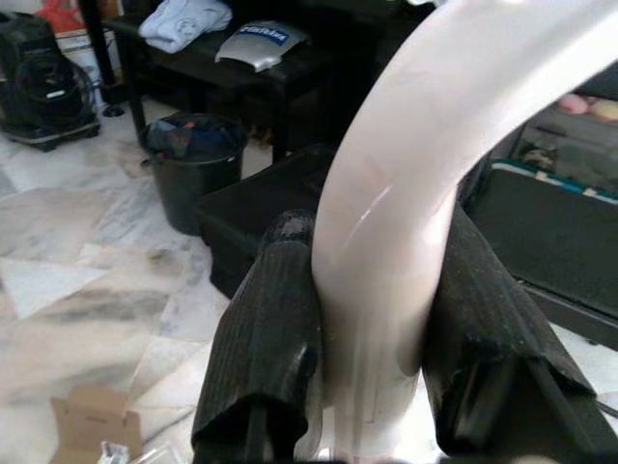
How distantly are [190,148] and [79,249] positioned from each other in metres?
0.403

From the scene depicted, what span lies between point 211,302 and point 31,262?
1.541 feet

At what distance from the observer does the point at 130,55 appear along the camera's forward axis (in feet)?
3.898

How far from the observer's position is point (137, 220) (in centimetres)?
111.4

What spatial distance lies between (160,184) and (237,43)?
39.9cm

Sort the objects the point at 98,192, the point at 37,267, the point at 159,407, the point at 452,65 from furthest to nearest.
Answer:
the point at 98,192, the point at 37,267, the point at 159,407, the point at 452,65

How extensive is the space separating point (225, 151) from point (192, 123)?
0.444 feet

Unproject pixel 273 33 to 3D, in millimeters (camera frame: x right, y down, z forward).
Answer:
(-91, -472, 987)

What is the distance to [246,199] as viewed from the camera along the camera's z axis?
853 mm

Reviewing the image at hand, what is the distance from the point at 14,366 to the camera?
0.784m

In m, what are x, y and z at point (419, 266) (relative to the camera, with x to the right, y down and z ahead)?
(0.016, 0.007, 0.058)

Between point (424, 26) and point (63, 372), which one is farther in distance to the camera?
point (63, 372)

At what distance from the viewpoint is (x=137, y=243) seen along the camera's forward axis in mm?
1047

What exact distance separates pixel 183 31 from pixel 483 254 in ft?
3.659

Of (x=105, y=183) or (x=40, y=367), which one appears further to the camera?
(x=105, y=183)

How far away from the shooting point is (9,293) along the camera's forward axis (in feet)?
2.951

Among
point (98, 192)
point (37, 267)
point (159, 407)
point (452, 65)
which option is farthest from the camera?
point (98, 192)

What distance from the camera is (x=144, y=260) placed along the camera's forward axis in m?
1.002

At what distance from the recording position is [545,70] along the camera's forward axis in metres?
0.067

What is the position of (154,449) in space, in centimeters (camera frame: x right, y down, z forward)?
(-27.3, 40.0, 68.1)

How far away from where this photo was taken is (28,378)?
771 millimetres

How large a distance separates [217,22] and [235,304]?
3.851 ft
